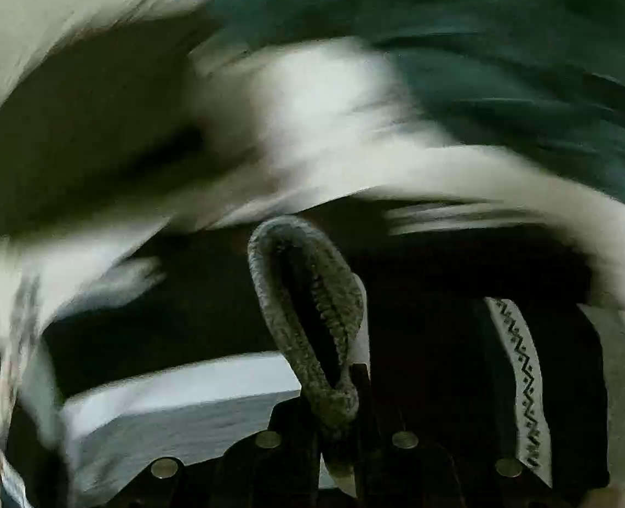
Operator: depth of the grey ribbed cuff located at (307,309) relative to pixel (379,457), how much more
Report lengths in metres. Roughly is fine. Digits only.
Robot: 0.03
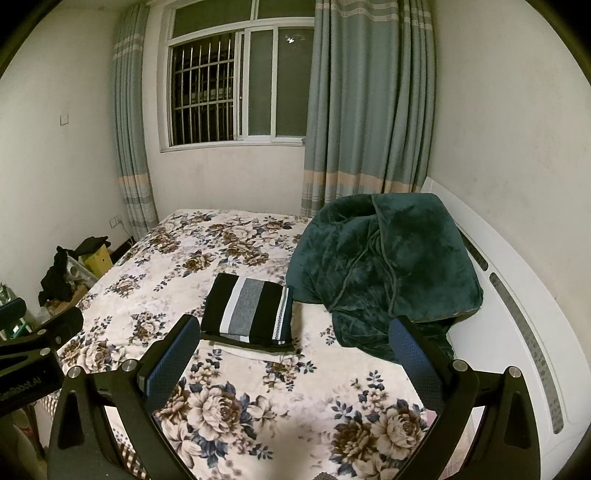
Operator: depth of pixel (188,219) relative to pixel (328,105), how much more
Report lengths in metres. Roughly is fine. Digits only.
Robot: 0.27
